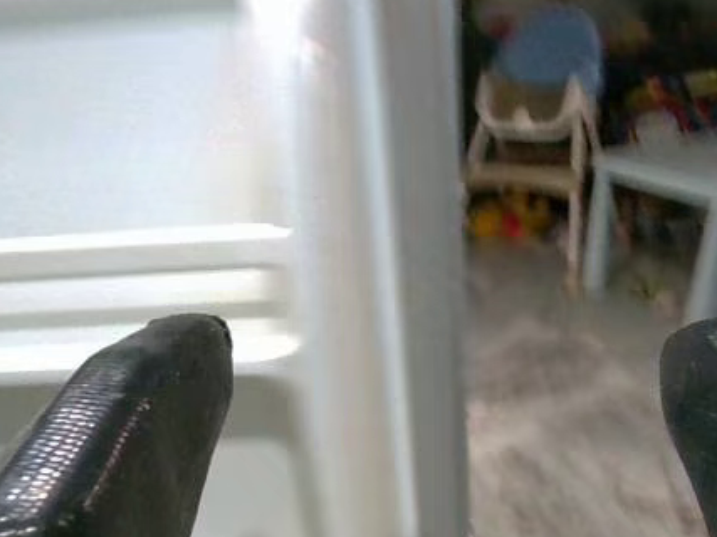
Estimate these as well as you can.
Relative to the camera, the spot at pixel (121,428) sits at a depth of 6.8 centimetres.
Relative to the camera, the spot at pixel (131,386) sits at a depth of 7.4 centimetres.
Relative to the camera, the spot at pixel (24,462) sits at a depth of 6.3 centimetres.
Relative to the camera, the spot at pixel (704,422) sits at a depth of 8.6 centimetres.
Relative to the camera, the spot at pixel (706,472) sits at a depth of 8.5 centimetres.
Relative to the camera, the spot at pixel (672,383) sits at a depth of 10.4 centimetres.
